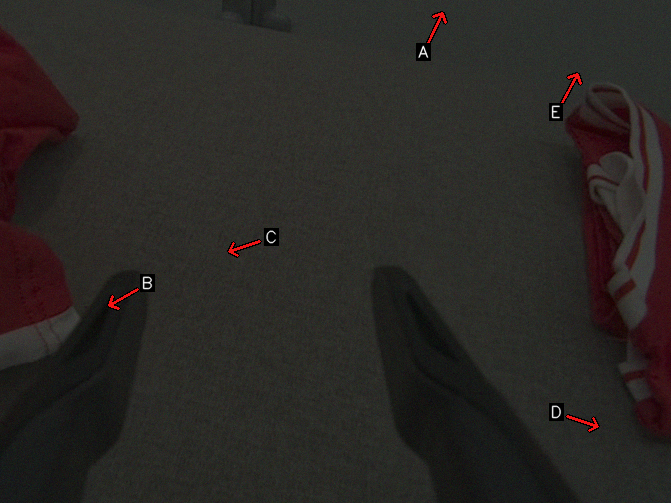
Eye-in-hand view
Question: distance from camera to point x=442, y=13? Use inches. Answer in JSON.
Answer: {"result_in": 26}

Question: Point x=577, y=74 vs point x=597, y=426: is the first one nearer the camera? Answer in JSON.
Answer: {"result": false}

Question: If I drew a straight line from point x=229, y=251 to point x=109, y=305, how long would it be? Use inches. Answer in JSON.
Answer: {"result_in": 6}

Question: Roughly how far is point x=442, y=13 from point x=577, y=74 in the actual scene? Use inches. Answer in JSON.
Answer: {"result_in": 7}

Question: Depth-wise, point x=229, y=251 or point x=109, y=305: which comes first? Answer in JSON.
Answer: {"result": "point x=109, y=305"}

